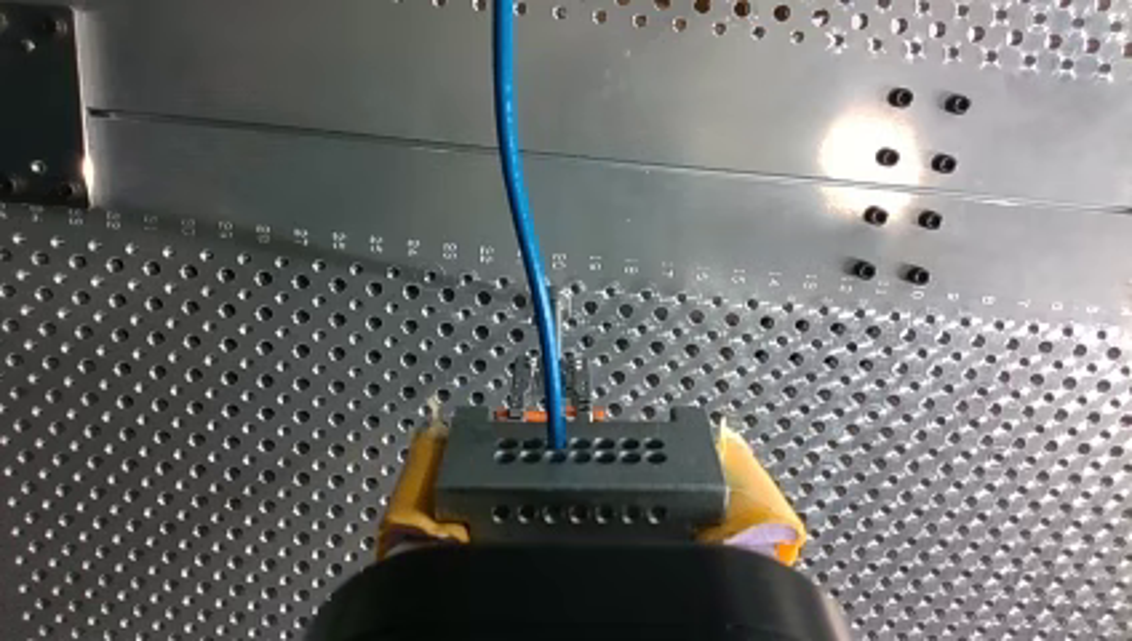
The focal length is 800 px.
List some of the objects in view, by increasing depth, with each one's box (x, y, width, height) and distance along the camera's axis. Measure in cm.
black screw: [945, 93, 27, 22], 41.2 cm
black screw: [0, 176, 27, 19], 42.0 cm

